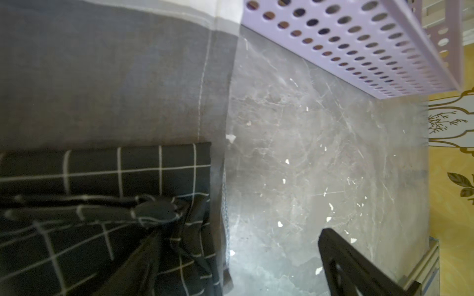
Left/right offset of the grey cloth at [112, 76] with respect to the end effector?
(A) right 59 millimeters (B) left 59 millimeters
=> B
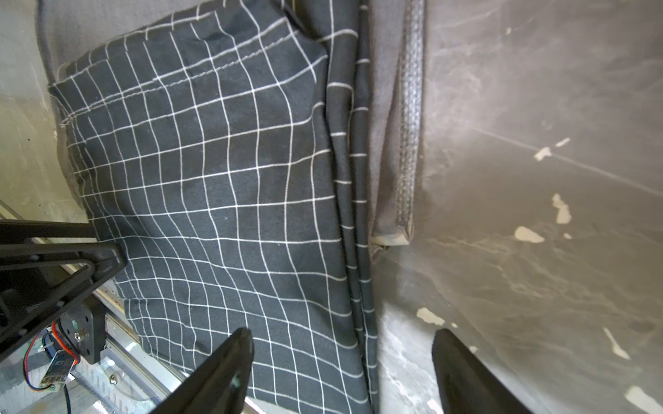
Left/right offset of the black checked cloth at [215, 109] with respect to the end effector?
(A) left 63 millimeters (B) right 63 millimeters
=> A
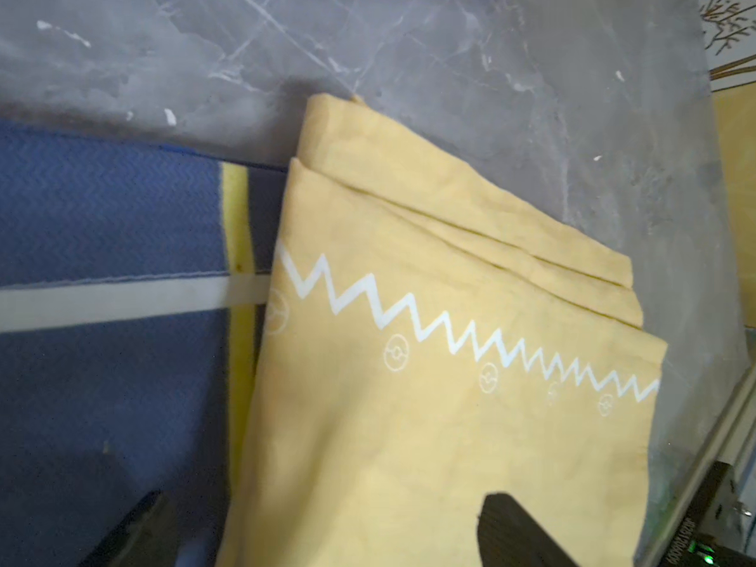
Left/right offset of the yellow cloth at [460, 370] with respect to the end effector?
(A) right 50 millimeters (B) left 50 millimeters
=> A
